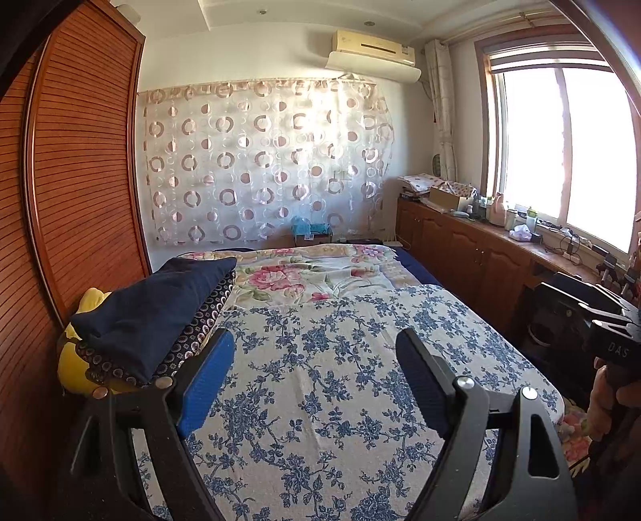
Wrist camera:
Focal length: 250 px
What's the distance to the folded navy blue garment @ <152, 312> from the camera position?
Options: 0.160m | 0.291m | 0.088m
0.291m
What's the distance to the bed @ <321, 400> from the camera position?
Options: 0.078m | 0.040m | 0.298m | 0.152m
0.298m
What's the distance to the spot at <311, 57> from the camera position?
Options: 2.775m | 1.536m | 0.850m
1.536m
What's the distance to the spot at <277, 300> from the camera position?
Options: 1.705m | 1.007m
1.007m
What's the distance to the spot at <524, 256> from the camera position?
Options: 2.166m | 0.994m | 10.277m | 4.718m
0.994m
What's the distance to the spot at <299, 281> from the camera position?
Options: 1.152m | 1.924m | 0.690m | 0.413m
1.152m
